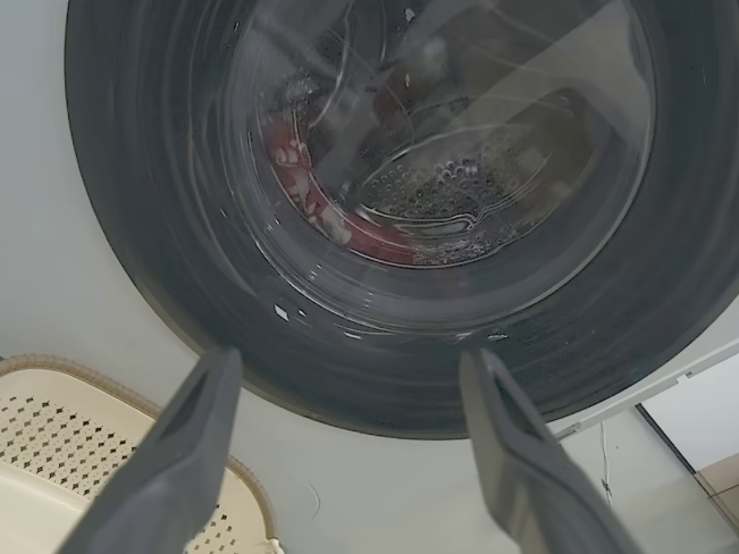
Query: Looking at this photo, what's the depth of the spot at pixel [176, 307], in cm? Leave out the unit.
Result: 41.9
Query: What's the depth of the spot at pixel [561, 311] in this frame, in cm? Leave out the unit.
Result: 41.1
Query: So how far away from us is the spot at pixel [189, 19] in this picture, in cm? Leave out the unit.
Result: 34.2
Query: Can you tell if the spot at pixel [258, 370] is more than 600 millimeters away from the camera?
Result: No
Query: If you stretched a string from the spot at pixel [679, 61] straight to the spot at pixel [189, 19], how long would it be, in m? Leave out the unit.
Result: 0.300
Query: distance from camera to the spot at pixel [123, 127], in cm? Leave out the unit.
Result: 35.8
